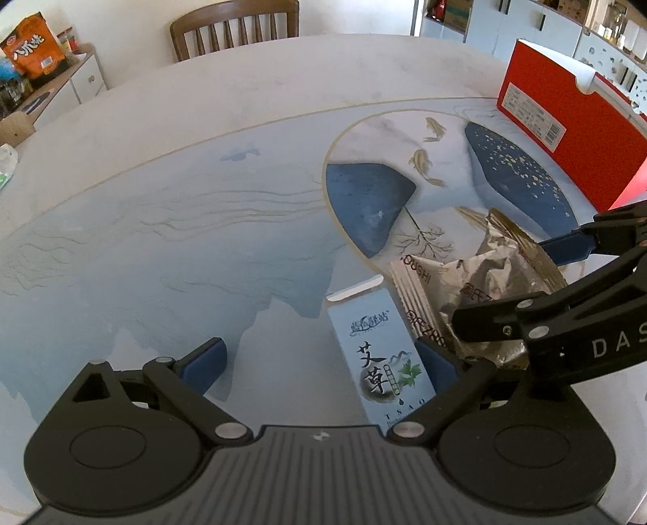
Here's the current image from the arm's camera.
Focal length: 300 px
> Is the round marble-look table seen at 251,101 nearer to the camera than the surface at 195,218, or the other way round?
The surface at 195,218.
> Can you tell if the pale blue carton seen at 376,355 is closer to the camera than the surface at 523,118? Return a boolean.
True
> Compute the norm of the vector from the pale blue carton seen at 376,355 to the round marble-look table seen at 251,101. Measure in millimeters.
303 millimeters.
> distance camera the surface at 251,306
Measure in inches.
6.8 inches.
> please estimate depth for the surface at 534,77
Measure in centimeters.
23.8 centimeters.
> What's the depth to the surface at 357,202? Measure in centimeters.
21.5 centimeters.
